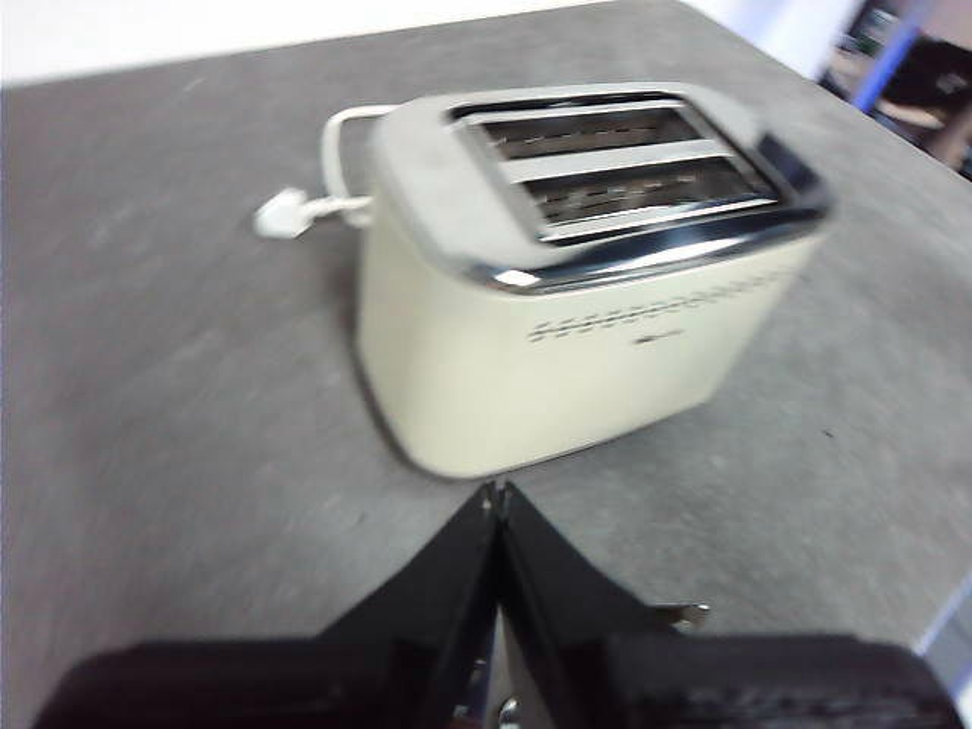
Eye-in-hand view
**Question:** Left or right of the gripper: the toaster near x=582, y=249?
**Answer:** right

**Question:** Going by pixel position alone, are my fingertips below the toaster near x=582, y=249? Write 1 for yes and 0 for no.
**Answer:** 1

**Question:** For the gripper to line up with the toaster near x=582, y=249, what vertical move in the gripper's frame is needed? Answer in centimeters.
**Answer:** 1.2 up

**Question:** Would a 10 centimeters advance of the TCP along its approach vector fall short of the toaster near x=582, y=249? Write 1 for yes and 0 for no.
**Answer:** 1

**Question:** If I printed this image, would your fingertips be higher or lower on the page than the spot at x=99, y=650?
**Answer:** higher

